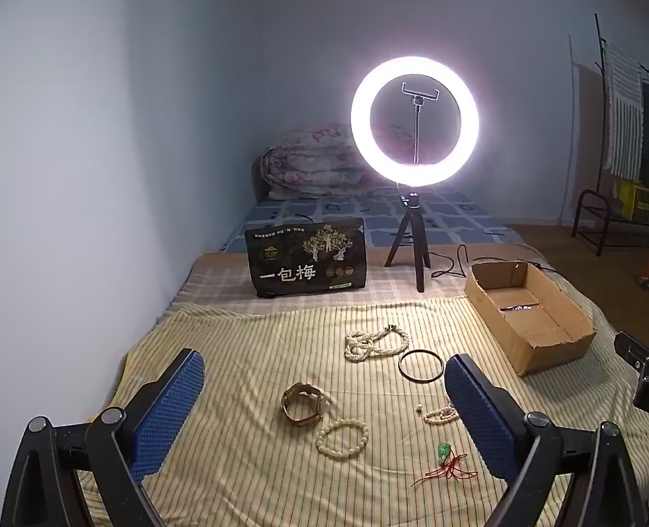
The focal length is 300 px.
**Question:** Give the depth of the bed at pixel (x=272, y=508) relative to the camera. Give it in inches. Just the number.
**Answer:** 9.5

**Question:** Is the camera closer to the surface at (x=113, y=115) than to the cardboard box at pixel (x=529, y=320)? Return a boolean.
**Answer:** true

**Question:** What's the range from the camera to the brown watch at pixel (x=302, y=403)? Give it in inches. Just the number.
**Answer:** 14.9

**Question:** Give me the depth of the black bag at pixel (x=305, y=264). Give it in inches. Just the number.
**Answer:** 24.0

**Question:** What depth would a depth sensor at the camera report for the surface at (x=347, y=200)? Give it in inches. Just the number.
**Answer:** 51.3

